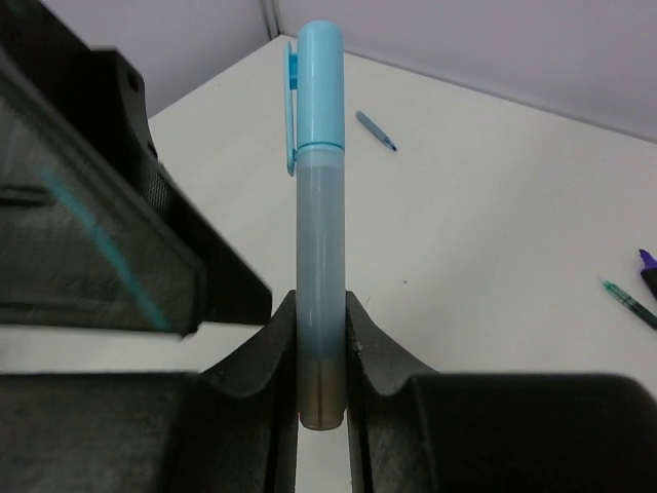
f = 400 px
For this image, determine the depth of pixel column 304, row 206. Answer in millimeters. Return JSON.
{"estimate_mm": 108}

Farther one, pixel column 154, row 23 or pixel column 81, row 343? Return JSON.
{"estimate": "pixel column 154, row 23"}

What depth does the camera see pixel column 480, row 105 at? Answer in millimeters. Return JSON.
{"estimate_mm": 596}

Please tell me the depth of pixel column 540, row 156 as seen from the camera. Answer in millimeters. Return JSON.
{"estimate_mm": 513}

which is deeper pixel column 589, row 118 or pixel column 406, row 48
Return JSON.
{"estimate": "pixel column 406, row 48"}

